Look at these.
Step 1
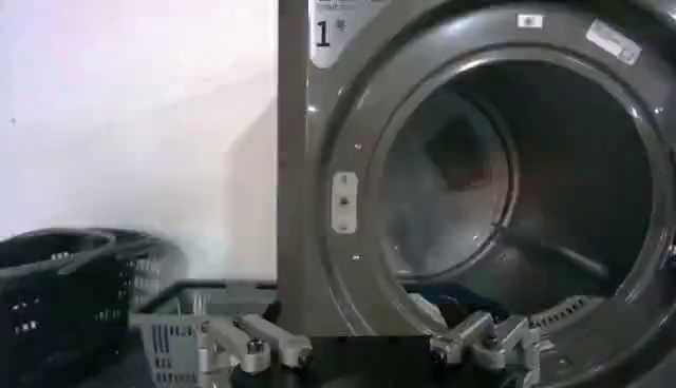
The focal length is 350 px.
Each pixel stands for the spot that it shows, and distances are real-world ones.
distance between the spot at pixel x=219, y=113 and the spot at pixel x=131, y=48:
14.0 cm
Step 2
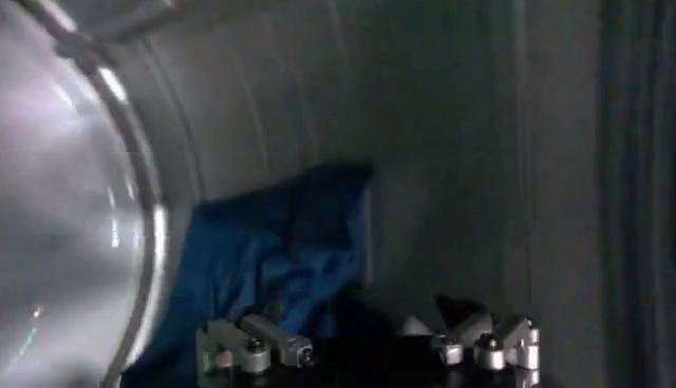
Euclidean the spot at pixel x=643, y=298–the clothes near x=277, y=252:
28.8 cm
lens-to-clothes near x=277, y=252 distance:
35.0 cm
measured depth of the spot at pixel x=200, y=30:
37.4 cm
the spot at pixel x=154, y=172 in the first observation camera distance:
48.6 cm
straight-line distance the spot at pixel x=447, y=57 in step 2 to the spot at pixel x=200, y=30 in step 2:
26.6 cm
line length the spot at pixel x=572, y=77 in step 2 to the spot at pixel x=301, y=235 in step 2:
24.7 cm
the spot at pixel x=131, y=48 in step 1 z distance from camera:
46.5 cm
